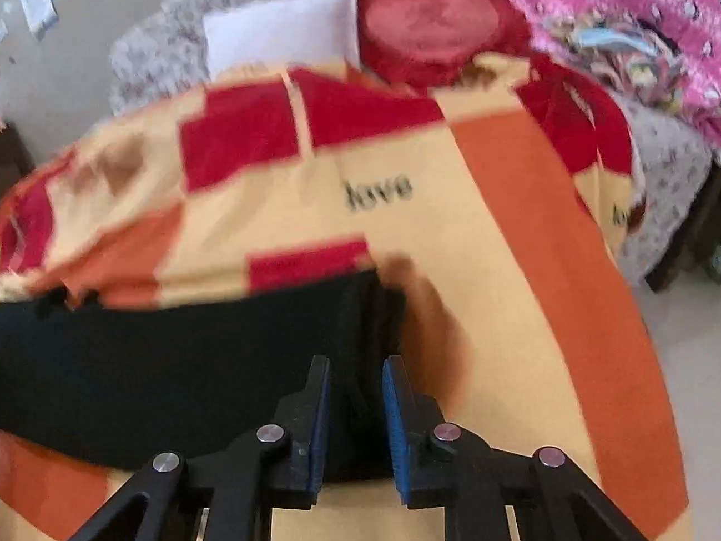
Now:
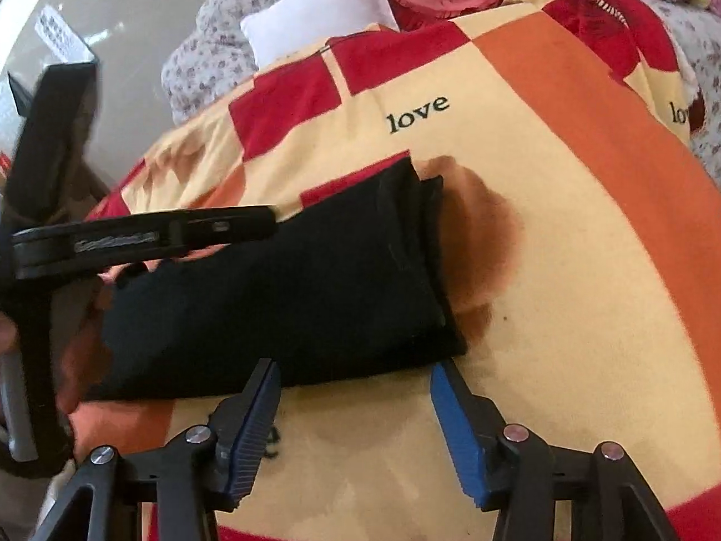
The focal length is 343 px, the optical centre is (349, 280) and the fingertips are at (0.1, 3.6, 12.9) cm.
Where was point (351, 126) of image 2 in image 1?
[308, 188]
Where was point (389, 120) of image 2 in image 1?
[349, 193]
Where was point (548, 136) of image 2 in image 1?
[505, 253]
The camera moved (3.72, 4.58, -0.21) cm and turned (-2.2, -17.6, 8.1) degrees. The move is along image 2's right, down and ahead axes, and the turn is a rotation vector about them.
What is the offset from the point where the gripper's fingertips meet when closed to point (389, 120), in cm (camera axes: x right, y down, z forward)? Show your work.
Same point in image 1: (349, 193)
Lens distortion: too large to triangulate
Depth ≈ 26.8 cm
Right of the camera ≈ 3.4 cm
Down from the camera ≈ -13.6 cm
Offset = (right, down, depth) - fingertips = (3.4, -13.6, 26.8) - (0.1, 3.6, 12.9) = (3.3, -17.2, 13.9) cm
Between the fingers? no
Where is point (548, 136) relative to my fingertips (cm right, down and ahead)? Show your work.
Same point in image 1: (505, 253)
Lens distortion: too large to triangulate
Depth ≈ 16.4 cm
Right of the camera ≈ 11.7 cm
Down from the camera ≈ -8.4 cm
Offset = (right, down, depth) - fingertips = (11.7, -8.4, 16.4) - (0.1, 3.6, 12.9) = (11.6, -12.0, 3.5) cm
Between the fingers? no
